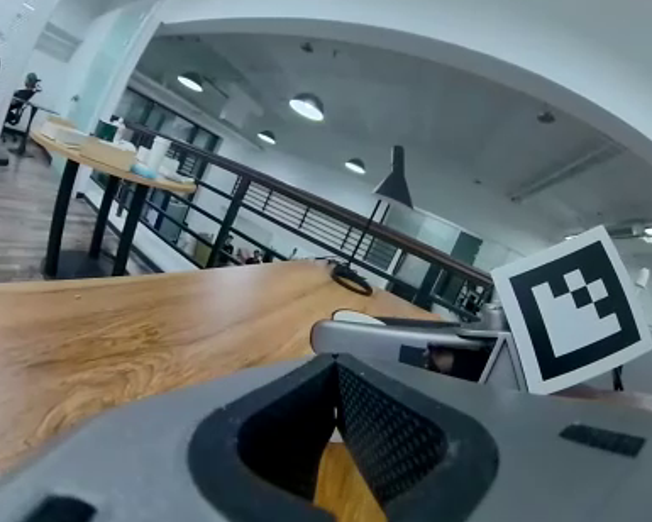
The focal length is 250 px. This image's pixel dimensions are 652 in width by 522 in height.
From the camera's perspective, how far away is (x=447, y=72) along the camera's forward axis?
2.76 meters

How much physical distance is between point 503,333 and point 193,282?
1.298 ft

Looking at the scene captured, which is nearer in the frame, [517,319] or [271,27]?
[517,319]

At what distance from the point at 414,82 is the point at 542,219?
15.262ft

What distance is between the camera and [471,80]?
270.8cm

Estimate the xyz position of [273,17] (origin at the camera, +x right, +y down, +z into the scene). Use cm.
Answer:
(-41.6, -183.0, 142.5)

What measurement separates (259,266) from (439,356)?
1.691ft

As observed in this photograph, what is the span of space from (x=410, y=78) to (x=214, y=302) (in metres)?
4.33

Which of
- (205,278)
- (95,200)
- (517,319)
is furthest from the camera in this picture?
(95,200)

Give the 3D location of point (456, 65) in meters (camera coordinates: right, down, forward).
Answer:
(0.820, -1.206, 1.216)

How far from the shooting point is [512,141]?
137.25 inches

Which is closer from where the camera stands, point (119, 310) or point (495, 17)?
point (119, 310)

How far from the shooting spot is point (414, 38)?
45.84 inches

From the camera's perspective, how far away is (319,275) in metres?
0.76

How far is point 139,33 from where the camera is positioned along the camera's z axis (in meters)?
1.69

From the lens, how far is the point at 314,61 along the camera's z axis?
3726 millimetres

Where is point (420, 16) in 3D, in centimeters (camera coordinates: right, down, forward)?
(59.3, -151.1, 111.6)

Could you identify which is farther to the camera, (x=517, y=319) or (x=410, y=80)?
(x=410, y=80)

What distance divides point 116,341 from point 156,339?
41mm

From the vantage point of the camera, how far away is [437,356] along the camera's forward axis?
0.13 m

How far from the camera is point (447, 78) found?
2895mm

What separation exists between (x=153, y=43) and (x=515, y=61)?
597.9 cm

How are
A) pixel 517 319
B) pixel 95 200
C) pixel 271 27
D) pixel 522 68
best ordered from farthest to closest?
1. pixel 95 200
2. pixel 271 27
3. pixel 522 68
4. pixel 517 319
